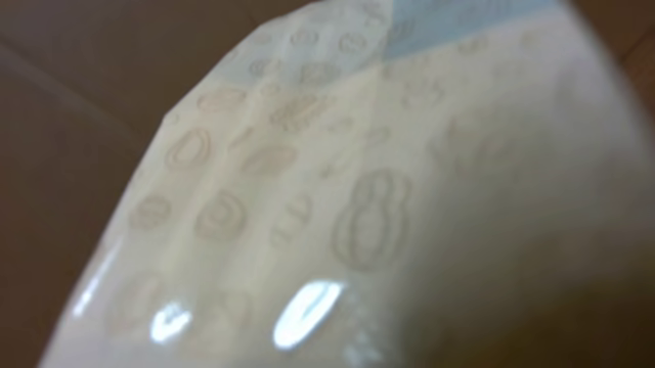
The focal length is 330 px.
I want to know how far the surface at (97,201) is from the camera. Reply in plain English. The surface at (97,201) is at a depth of 28.7 centimetres.
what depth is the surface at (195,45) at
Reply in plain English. Measured from the camera, the surface at (195,45) is 26.2 centimetres away.
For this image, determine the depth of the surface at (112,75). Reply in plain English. The range from the camera to the surface at (112,75) is 25.1 centimetres.
